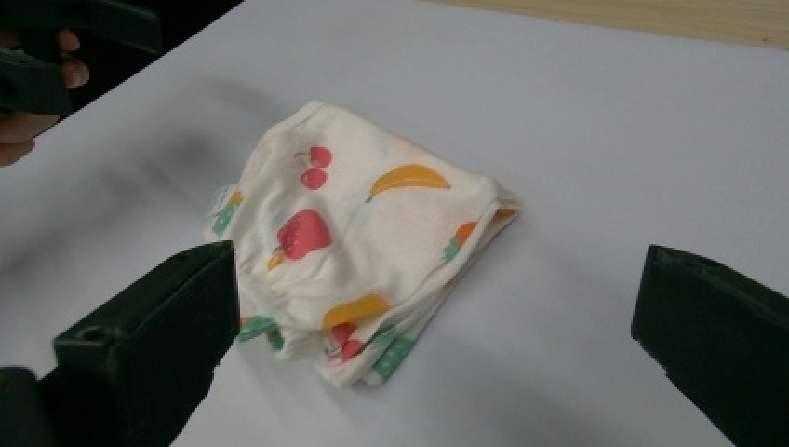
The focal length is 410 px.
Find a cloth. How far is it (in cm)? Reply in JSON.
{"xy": [360, 239], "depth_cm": 21.3}
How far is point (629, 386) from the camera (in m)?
0.150
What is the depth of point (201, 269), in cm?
7.5
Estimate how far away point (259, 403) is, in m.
0.183
